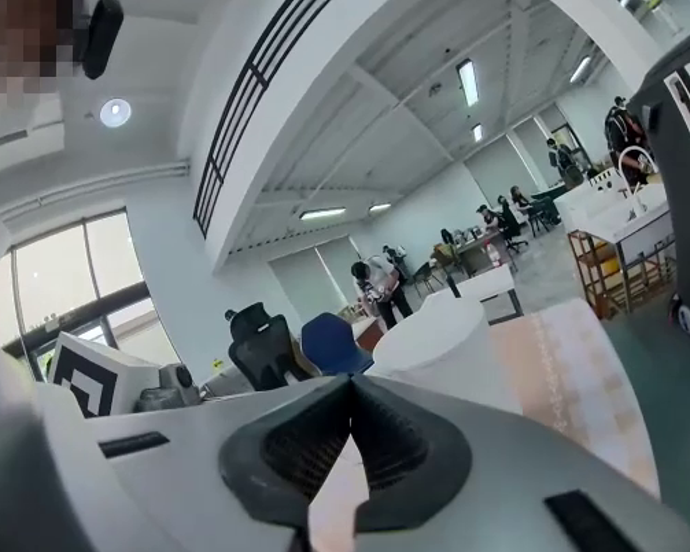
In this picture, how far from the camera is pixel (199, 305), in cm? Approximately 329.5 centimeters.
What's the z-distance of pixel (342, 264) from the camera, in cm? Approximately 550.2 centimeters.
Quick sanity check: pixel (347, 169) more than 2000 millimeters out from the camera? Yes.
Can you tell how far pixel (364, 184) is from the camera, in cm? Approximately 434.5 centimeters.
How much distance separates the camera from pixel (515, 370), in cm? Approximately 33.9 centimeters.
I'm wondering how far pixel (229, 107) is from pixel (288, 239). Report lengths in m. Approximately 3.084 meters.
